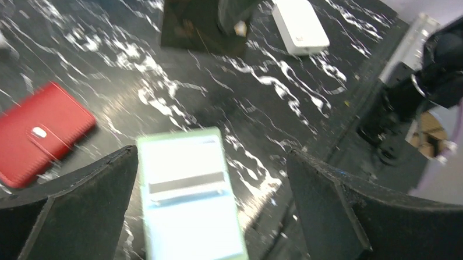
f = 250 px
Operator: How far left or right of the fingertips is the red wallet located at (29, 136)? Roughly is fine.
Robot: 19 centimeters to the left
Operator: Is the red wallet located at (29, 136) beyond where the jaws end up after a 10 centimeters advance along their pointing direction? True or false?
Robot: False
